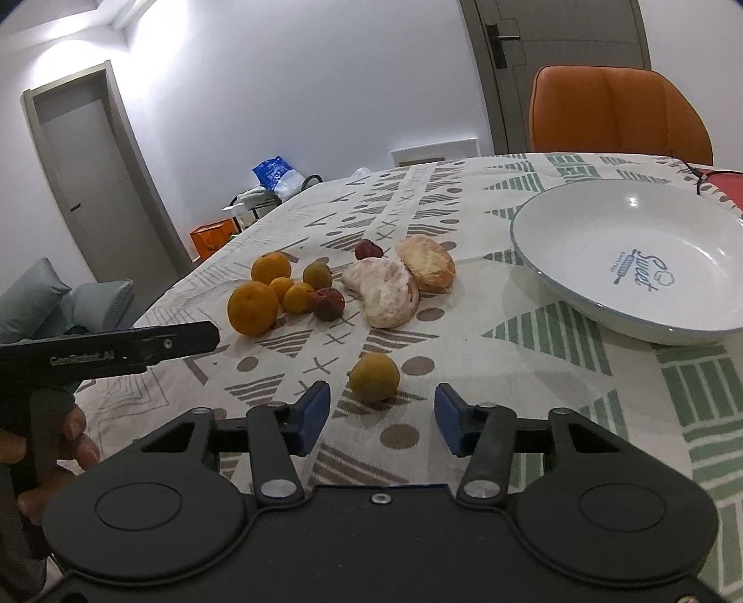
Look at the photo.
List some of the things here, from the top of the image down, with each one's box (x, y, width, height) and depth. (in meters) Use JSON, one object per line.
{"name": "brown leather chair", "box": [530, 66, 183, 99], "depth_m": 0.570}
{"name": "blue plastic bag", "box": [253, 156, 40, 35], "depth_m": 1.802}
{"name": "white enamel bowl", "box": [511, 180, 232, 165], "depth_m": 0.193}
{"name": "orange box", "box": [190, 218, 47, 43], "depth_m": 2.322}
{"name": "bread piece", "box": [395, 235, 60, 58], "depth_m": 0.235}
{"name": "dark red fruit", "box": [354, 239, 30, 21], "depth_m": 0.296}
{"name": "orange fruit", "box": [251, 252, 41, 33], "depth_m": 0.306}
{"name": "bread piece", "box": [342, 257, 77, 71], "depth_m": 0.235}
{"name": "yellow-green round fruit", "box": [302, 261, 31, 30], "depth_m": 0.280}
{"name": "orange fruit", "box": [269, 277, 25, 27], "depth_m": 0.275}
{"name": "gray cushion", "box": [72, 280, 62, 52], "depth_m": 1.196}
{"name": "orange fruit", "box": [227, 281, 52, 56], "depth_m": 0.249}
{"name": "orange fruit", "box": [282, 282, 32, 32], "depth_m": 0.264}
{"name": "dark red fruit", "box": [312, 288, 33, 33], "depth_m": 0.247}
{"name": "yellow-green round fruit", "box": [349, 353, 51, 50], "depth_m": 0.171}

